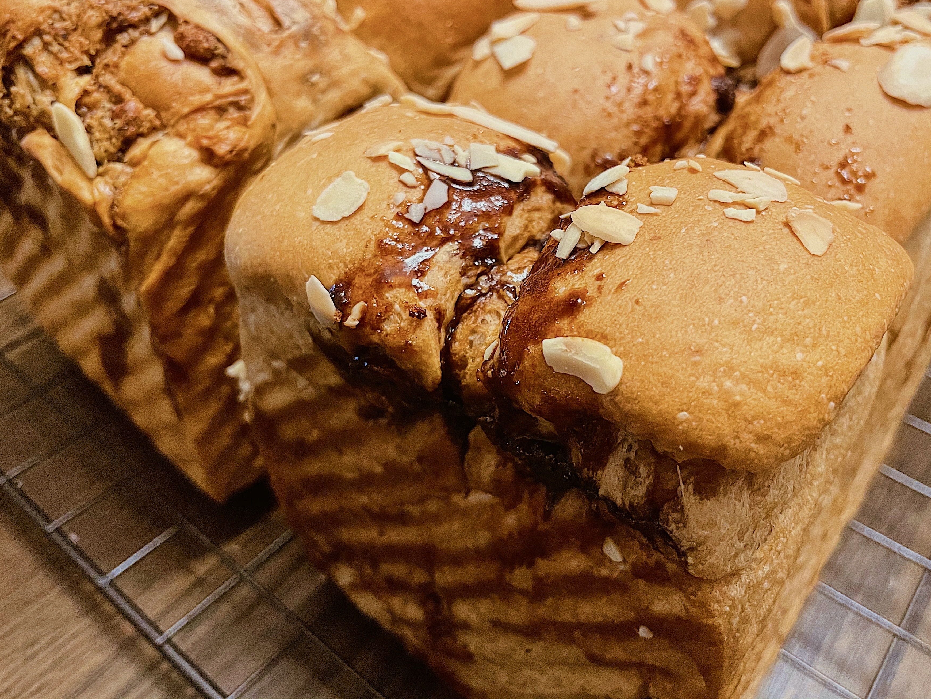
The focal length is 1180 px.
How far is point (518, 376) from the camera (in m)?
0.18
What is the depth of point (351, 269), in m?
0.19
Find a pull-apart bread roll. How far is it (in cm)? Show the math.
Location: (597, 76)
Endpoints: (472, 59), (731, 98)
Size in the image = √((731 − 472)² + (98 − 59)²) = 262 px
Actual size ≈ 5.2 cm
Distance = focal length × actual size / size in the image = 1180 × 5.2 / 262 = 23.4 cm
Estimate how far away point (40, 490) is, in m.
0.28
